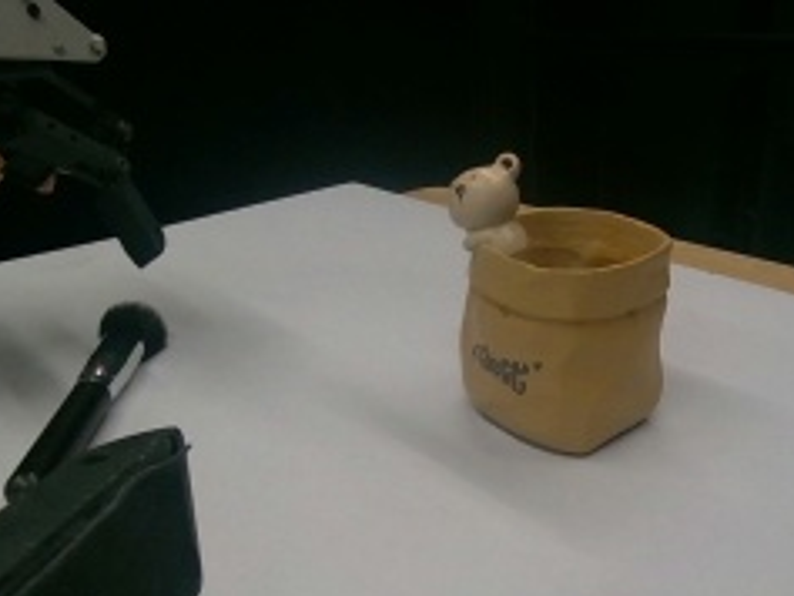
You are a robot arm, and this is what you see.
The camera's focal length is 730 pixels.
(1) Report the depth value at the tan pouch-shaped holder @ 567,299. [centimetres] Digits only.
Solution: 25.3
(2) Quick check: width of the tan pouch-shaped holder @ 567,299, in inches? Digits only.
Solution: 3.0
